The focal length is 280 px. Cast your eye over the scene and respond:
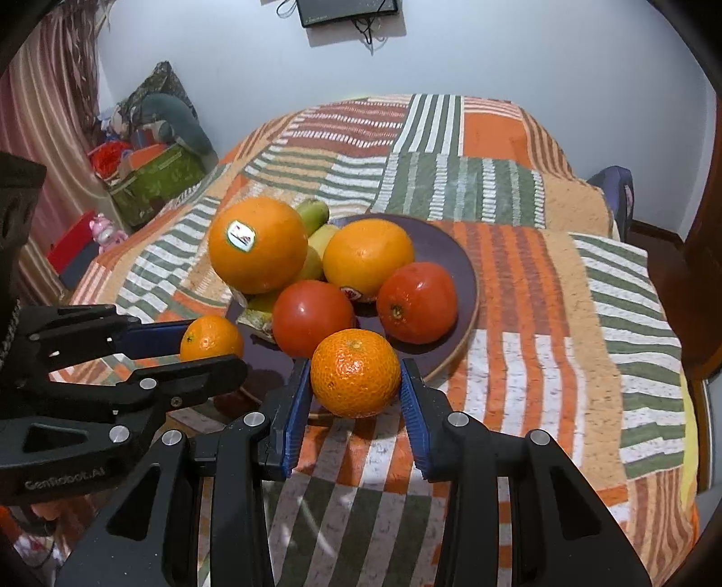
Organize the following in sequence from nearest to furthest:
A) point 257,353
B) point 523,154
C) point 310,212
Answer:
point 257,353 < point 310,212 < point 523,154

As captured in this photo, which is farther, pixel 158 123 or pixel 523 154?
pixel 158 123

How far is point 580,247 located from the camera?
19.1 centimetres

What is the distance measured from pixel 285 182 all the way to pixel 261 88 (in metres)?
1.100

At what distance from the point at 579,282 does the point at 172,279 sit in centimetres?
40.7

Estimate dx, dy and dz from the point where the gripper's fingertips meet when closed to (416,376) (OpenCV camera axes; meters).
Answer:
(0.023, -0.007, -0.029)

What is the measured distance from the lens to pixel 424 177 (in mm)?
329

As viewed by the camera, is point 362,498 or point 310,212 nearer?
point 362,498

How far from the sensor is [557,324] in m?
0.153

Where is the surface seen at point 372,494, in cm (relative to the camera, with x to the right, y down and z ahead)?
(0.9, 9.3, 10.9)

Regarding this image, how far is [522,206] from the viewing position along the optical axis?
280 millimetres

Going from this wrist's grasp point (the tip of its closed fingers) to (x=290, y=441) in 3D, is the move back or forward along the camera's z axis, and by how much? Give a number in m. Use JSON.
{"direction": "back", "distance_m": 0.058}

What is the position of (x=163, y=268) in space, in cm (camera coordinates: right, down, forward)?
(-24.3, -3.9, 29.8)

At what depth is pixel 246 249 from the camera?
0.143 metres

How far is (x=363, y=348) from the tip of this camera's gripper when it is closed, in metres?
0.032

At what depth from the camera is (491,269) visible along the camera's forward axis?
197mm

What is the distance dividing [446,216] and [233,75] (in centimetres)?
134.9

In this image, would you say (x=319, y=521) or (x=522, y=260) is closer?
(x=319, y=521)

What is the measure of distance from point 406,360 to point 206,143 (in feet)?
5.240

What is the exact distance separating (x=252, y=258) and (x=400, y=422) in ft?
0.387

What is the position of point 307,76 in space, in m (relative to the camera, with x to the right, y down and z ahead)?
(-0.197, -0.971, 0.924)

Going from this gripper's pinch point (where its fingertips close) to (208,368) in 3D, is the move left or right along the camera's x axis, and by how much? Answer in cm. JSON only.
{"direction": "left", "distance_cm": 6.1}

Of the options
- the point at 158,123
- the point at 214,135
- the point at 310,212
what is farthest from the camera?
the point at 214,135

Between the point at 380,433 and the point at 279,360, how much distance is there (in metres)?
0.083

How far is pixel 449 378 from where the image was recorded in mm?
146

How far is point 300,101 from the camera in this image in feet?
3.358

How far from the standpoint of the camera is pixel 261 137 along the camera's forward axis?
43.2cm
